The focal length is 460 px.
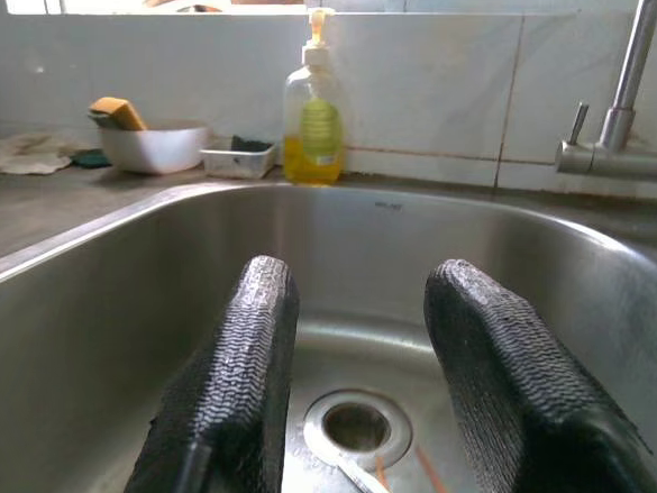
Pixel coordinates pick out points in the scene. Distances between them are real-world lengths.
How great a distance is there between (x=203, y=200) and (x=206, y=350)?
0.448m

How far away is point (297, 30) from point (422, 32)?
0.151 m

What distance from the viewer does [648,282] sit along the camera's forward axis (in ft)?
1.150

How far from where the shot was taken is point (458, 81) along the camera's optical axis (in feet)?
1.705

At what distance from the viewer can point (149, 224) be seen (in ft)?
1.413

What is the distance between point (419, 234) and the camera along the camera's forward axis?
0.520 meters

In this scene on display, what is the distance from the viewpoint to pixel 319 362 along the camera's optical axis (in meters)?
0.547

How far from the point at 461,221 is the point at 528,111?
14.7 centimetres

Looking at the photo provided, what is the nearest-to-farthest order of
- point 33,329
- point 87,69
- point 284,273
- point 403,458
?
1. point 284,273
2. point 33,329
3. point 403,458
4. point 87,69

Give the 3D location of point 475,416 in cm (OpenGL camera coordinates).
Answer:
(2.4, -2.8, -7.6)

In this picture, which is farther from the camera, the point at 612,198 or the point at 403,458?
the point at 612,198

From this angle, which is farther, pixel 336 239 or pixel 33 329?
pixel 336 239

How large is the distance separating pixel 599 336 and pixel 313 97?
0.367m

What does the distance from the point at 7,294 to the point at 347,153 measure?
1.324 ft

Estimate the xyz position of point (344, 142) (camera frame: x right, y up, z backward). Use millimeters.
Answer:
(19, 133, -582)

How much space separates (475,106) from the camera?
524mm

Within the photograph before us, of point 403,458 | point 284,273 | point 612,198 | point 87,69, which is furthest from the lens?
point 87,69

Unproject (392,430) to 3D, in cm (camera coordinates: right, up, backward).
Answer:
(6.5, -18.9, -47.5)

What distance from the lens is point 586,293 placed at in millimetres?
411

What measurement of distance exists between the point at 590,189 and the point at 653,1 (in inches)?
7.95

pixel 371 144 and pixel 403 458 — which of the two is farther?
pixel 371 144

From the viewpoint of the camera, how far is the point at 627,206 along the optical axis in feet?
1.627

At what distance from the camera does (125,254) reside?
15.83 inches
